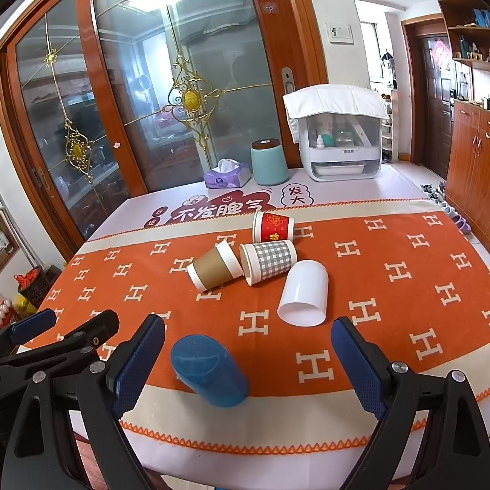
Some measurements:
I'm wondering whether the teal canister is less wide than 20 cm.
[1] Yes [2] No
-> 1
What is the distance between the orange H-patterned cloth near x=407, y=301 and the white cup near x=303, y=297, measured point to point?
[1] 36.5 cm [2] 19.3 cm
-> 2
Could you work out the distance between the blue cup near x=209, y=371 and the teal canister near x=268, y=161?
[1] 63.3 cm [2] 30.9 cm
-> 1
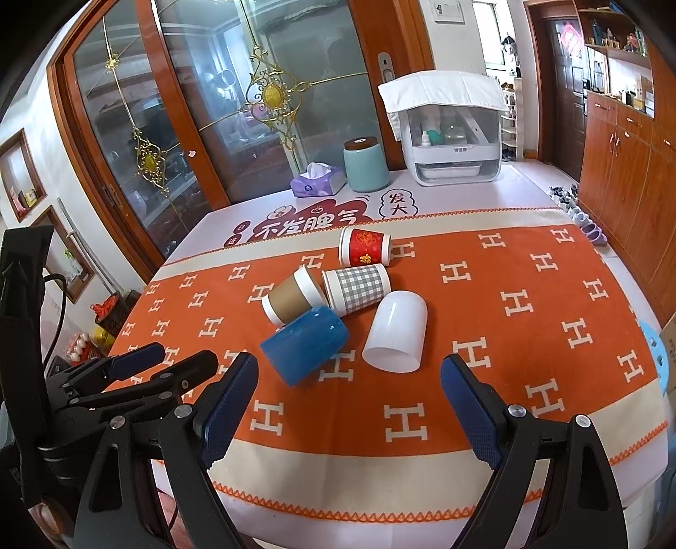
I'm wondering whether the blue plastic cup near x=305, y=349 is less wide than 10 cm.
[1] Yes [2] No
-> 1
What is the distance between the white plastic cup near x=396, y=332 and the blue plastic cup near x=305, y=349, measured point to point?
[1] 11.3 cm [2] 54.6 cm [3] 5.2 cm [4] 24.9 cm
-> 1
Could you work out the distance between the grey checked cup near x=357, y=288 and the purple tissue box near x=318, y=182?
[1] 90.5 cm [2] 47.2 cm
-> 2
